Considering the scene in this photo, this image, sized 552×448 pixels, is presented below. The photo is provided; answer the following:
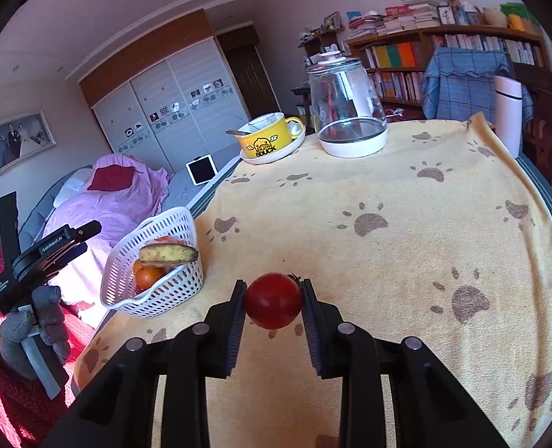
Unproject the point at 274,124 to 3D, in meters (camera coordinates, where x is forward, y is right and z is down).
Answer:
(0.475, -0.002, -0.226)

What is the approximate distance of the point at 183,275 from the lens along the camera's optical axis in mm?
231

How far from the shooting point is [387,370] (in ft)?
0.200

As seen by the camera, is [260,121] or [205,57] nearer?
[260,121]

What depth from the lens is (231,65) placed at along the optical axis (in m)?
4.203

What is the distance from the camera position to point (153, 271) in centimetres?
25.7

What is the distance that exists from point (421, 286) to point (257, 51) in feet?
19.544

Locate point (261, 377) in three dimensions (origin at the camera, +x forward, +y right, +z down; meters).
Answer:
(0.165, -0.013, 0.135)

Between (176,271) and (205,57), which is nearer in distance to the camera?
(176,271)

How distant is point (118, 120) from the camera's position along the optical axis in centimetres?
275.3

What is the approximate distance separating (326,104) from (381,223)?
0.845 feet

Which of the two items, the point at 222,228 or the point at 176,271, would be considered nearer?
the point at 176,271

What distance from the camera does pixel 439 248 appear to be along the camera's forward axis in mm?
197

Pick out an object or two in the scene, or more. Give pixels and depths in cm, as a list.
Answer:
- paw-print cloth [403,244]: 22.2 cm
- round red tomato [273,300]: 10.0 cm
- browned banana [168,253]: 20.3 cm

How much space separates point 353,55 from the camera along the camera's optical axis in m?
1.426

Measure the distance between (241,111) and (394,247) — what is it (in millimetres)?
3639

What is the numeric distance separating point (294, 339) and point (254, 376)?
5.1 centimetres

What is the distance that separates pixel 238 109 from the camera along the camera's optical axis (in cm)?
325.4
